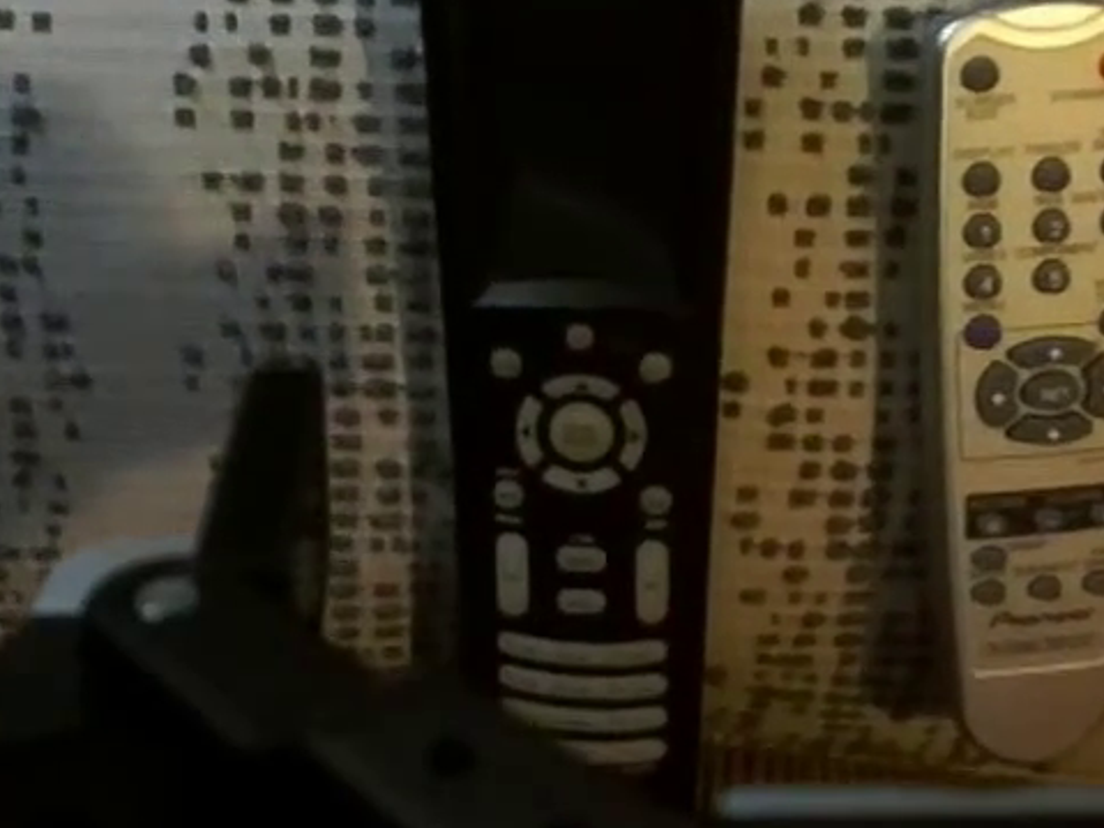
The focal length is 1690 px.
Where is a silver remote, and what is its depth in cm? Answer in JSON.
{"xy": [1038, 77], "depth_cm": 33.3}
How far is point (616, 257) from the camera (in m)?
0.333
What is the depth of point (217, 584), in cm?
11.7
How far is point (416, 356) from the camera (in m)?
0.364
